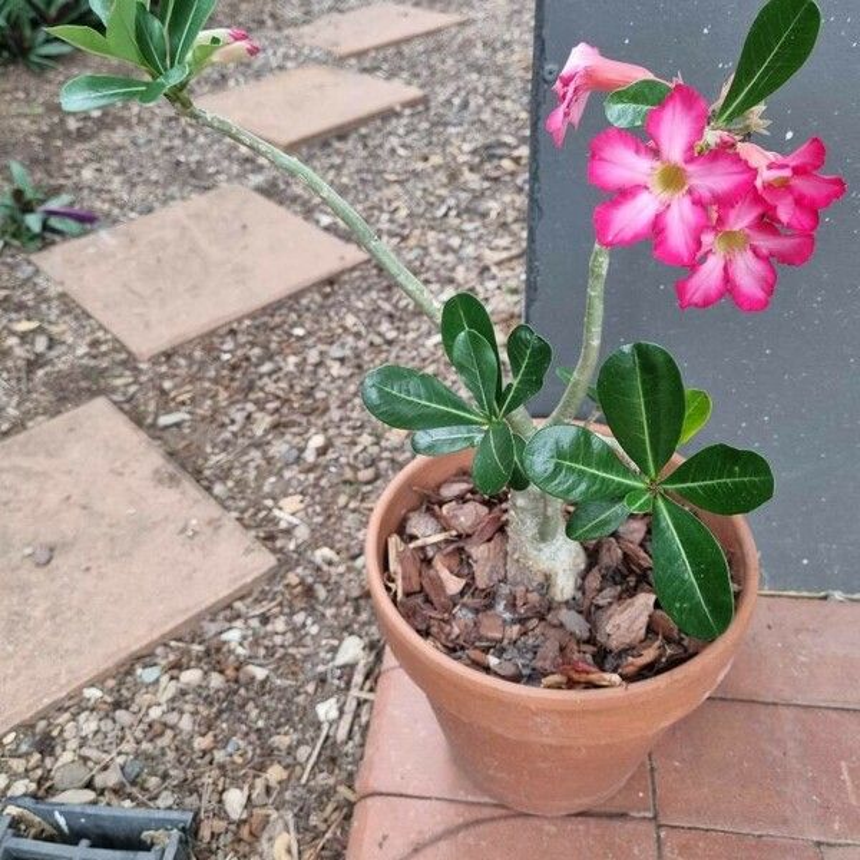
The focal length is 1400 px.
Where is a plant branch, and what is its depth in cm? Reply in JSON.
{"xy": [328, 201], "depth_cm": 86.4}
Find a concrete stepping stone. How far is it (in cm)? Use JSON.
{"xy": [194, 265], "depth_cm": 173.9}
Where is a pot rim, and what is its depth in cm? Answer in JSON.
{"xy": [539, 693], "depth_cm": 90.6}
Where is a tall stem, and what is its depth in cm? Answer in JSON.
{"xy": [586, 340], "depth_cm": 89.5}
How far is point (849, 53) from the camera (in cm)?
100.7
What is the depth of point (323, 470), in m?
1.441
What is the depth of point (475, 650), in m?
0.990
